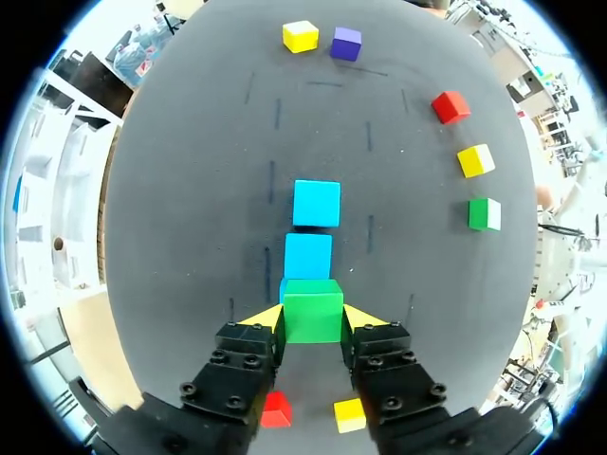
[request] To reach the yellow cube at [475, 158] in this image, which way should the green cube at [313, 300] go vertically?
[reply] up
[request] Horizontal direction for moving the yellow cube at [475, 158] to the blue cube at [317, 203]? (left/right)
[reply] left
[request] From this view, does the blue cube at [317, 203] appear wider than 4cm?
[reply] no
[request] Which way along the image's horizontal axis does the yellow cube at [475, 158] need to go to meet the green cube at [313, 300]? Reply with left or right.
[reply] left
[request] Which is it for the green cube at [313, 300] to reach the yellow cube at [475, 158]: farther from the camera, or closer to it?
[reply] farther
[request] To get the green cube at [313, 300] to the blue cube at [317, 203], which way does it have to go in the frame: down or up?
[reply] up
